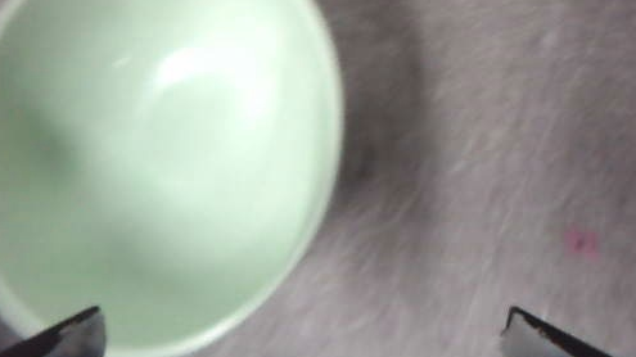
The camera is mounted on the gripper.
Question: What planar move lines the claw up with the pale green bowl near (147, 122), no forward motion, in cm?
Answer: Left 6.6 cm; up 1.9 cm.

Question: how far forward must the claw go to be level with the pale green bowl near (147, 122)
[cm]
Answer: Roughly 12.4 cm.

